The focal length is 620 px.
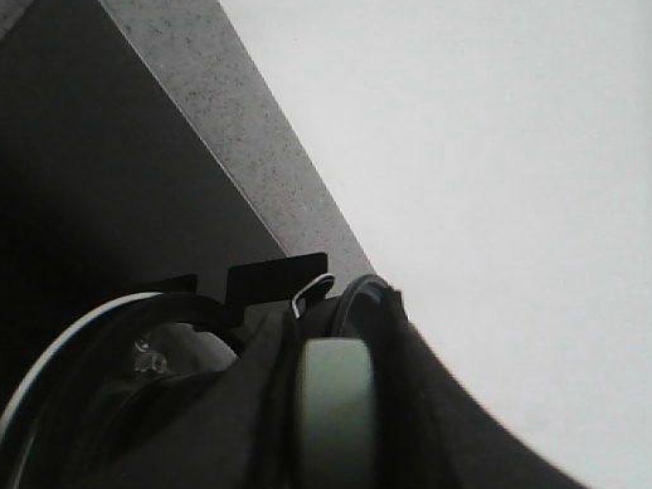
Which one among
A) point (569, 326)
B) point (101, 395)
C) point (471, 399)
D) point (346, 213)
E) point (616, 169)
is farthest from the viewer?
point (569, 326)

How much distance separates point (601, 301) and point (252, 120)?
35.9 cm

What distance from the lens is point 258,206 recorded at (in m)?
0.38

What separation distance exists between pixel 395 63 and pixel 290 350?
1.024 feet

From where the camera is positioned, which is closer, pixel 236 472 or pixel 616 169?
pixel 236 472

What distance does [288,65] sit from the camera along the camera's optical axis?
403 millimetres

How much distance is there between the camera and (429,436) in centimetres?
8.0

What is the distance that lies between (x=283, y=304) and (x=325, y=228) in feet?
0.64

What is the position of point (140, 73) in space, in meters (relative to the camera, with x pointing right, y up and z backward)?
(-0.087, 0.080, -0.290)

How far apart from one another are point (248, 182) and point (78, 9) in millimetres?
139

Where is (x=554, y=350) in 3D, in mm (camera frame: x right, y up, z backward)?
(231, -107, -624)

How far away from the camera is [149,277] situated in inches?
10.76

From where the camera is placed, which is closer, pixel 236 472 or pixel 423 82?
pixel 236 472

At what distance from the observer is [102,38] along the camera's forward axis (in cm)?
27.1

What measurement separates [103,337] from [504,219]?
0.35 metres

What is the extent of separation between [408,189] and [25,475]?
13.79 inches

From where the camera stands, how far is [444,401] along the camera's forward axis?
0.09 metres

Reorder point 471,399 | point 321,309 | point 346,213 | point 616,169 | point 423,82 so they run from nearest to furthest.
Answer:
point 471,399 < point 321,309 < point 423,82 < point 616,169 < point 346,213

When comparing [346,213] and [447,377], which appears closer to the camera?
[447,377]

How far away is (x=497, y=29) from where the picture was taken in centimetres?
36.1

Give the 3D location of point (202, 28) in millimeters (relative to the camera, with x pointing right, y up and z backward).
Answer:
(-71, 124, -353)

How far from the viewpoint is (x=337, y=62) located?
1.297 ft

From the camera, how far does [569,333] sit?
1.957ft
